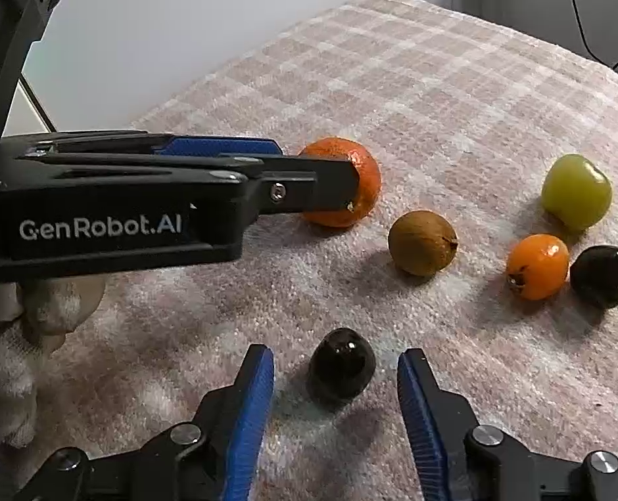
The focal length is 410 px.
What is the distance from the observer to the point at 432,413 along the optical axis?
84mm

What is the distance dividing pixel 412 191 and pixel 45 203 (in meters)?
0.158

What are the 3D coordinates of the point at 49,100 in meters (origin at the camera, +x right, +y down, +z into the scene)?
(-0.197, -0.113, 0.244)

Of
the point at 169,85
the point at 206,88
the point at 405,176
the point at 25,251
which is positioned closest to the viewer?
the point at 25,251

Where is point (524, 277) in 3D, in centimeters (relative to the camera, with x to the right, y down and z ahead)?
(7.8, 1.0, 13.2)

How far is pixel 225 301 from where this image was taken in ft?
0.543

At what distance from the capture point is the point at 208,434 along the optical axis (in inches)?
3.05

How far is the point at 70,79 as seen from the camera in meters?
0.248

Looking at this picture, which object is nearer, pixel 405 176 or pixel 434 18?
pixel 405 176

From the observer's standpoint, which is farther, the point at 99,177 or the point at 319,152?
the point at 319,152

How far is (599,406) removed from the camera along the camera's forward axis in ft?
0.361

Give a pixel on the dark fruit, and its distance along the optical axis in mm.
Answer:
[342,364], 123 mm

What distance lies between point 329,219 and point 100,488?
0.134m

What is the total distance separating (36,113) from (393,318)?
0.282 m

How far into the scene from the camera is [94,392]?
148mm

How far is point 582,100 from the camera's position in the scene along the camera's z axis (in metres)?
0.211

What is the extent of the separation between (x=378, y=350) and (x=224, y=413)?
7.2cm

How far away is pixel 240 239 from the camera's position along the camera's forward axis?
89 millimetres
